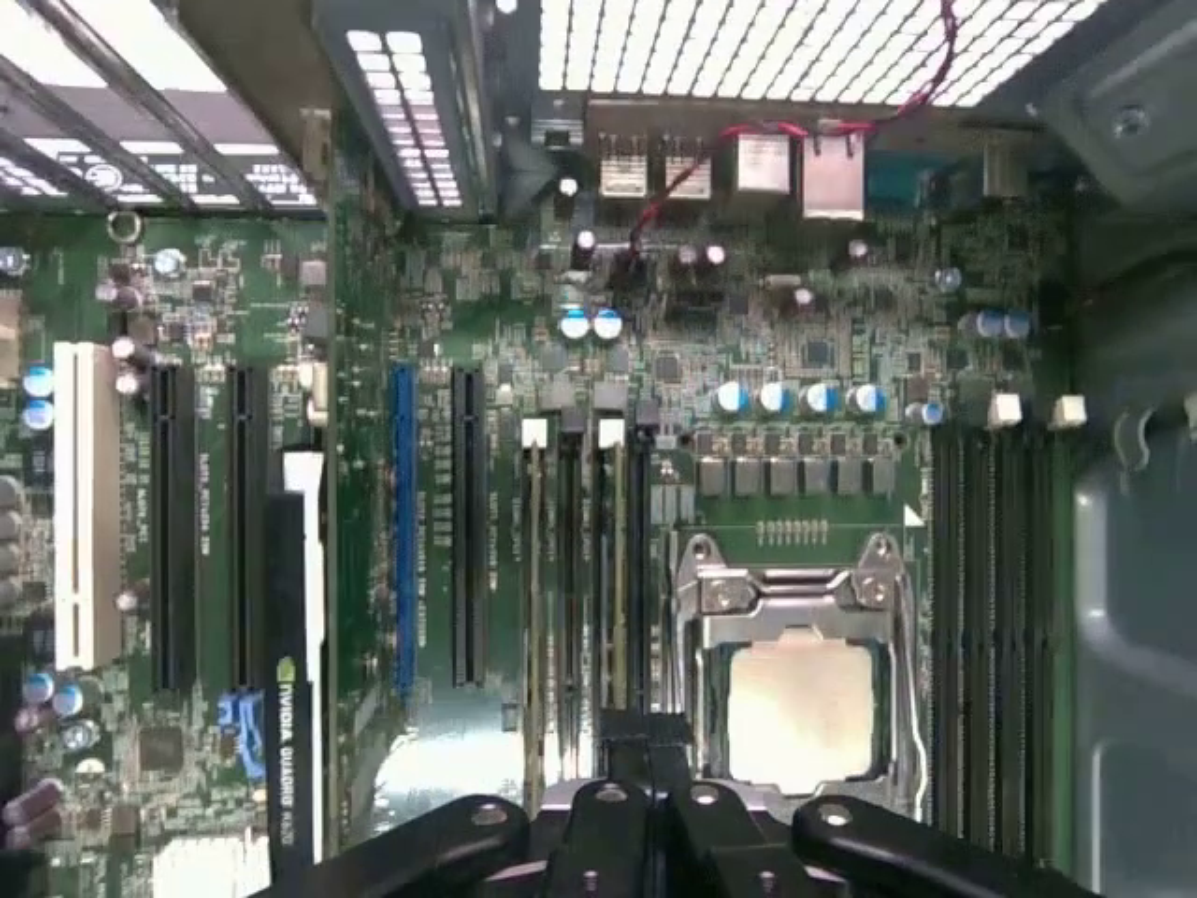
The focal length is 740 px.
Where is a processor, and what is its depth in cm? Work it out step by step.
Location: (803, 702)
Opposite edges: (800, 629), (800, 792)
Size in the image = 792 - 629 = 163 px
True size ~ 4.8 cm
Distance = focal length * true size / size in the image = 740 * 4.8 / 163 = 21.8 cm
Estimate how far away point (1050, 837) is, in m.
0.226
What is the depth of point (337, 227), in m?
0.143
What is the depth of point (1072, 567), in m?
0.230
